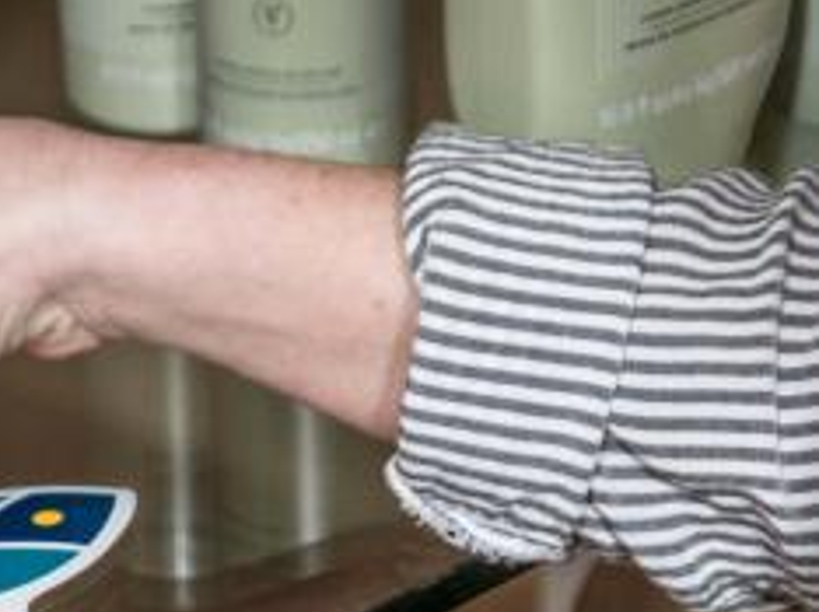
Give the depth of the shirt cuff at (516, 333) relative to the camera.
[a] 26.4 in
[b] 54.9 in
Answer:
[b] 54.9 in
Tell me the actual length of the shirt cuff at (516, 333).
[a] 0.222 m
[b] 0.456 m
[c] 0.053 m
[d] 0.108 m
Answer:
[d] 0.108 m
